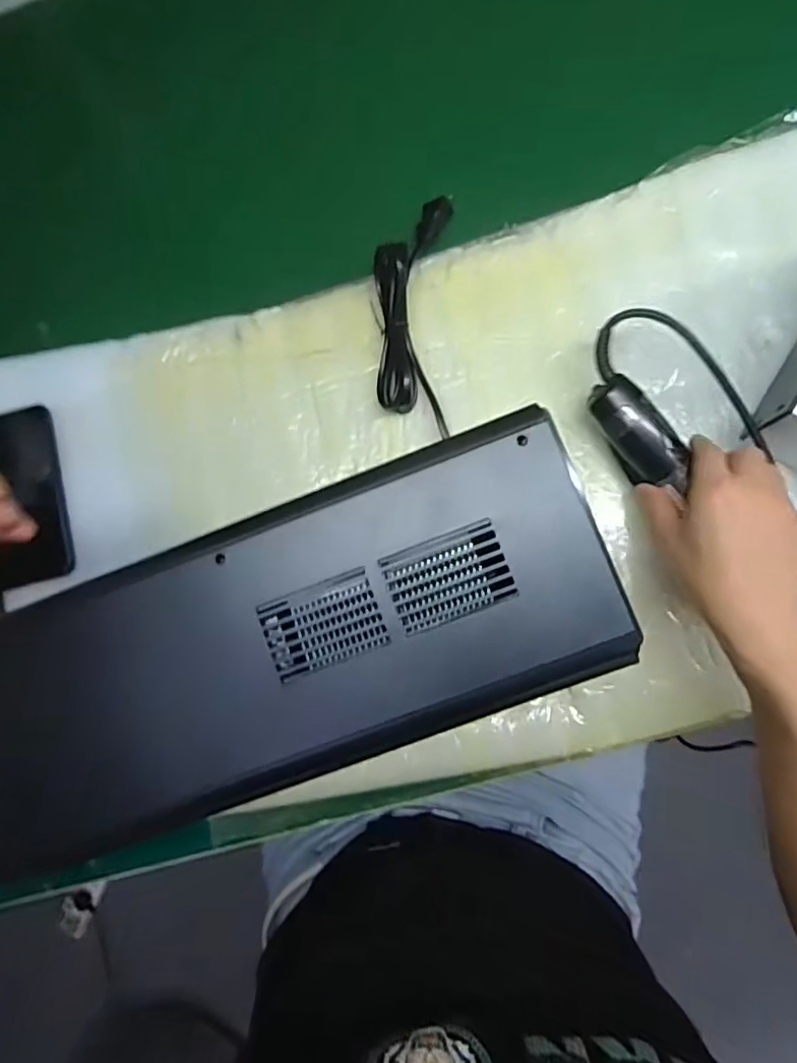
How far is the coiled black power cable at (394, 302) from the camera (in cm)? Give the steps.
Edges: (446, 195), (443, 438)
Physical size ≈ 19.9 cm
Size in pixels = √((446 - 443)² + (438 - 195)²) = 243 px
Focal length ≈ 600 px
Depth = focal length · physical size / size in pixels = 600 · 19.9 / 243 = 49.1 cm
